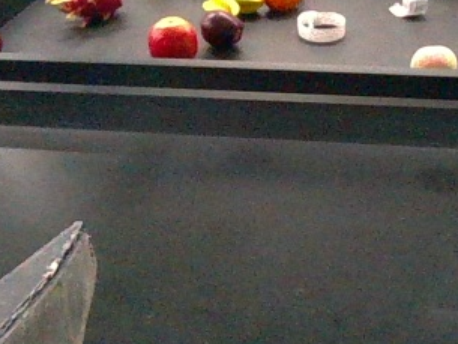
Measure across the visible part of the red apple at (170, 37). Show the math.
Actual size ≈ 8.8 cm
Endpoints: (149, 37), (197, 37)
Apparent size = 197 − 149 = 48 px
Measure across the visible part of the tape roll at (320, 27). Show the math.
Actual size ≈ 9.4 cm
Endpoints: (298, 27), (344, 27)
Apparent size = 344 − 298 = 46 px
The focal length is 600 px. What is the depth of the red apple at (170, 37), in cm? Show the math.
Distance from the camera = focal length × actual size / apparent size = 600 × 8.8 / 48 = 110.0 cm
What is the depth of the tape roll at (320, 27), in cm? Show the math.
Distance from the camera = focal length × actual size / apparent size = 600 × 9.4 / 46 = 122.6 cm
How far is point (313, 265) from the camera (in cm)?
69.3
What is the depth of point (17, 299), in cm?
7.6
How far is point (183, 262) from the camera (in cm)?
70.0
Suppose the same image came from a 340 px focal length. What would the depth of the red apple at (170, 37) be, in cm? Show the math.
Distance from the camera = focal length × actual size / apparent size = 340 × 8.8 / 48 = 62.3 cm
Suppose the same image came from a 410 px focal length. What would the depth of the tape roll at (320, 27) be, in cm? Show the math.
Distance from the camera = focal length × actual size / apparent size = 410 × 9.4 / 46 = 83.8 cm
